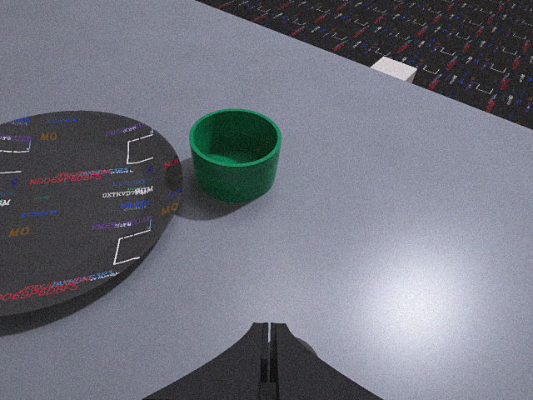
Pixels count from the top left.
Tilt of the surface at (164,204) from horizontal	21 degrees
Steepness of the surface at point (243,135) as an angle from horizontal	87 degrees
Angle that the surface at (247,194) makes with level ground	86 degrees
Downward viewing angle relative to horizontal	48 degrees
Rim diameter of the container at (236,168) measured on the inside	2.9 inches
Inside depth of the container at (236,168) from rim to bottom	1.6 inches
